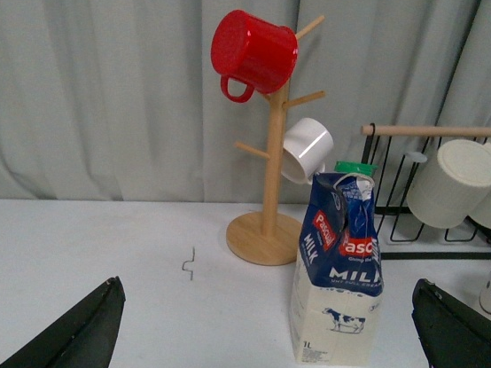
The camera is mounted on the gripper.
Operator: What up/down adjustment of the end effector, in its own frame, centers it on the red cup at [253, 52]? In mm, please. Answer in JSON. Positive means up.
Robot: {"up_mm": 27}
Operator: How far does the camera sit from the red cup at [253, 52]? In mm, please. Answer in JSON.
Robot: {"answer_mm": 349}
